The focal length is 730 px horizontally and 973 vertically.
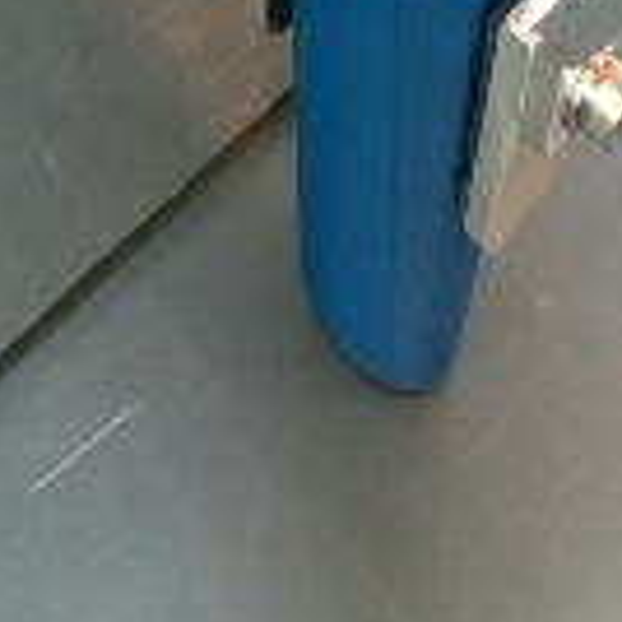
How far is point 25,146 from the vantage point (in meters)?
0.184

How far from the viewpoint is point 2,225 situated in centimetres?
18.3

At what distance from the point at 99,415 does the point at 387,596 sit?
0.079 metres

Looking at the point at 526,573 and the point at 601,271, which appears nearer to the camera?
the point at 526,573

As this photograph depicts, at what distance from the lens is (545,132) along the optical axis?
11.7 centimetres

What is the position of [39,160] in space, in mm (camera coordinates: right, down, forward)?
(-69, -29, 186)

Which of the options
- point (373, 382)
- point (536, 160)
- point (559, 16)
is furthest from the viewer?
point (373, 382)

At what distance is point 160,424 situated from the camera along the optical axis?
7.41 inches

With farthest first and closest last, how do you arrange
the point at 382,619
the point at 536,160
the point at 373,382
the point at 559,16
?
the point at 373,382 → the point at 382,619 → the point at 536,160 → the point at 559,16

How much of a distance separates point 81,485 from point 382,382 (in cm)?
7.8

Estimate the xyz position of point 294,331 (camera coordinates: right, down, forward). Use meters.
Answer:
(-0.004, 0.004, 0.198)

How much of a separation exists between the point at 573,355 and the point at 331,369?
66 millimetres

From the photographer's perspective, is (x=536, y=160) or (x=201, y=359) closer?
(x=536, y=160)

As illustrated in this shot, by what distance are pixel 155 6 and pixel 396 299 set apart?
0.093 meters

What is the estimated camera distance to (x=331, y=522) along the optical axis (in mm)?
179

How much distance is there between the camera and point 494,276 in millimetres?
205

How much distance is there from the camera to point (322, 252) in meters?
0.169

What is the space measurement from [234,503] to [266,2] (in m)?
0.089

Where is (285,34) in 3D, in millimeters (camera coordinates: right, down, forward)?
(-8, -64, 219)

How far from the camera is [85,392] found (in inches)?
7.54

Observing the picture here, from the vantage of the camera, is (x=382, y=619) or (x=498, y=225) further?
(x=382, y=619)

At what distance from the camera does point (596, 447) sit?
0.185 meters
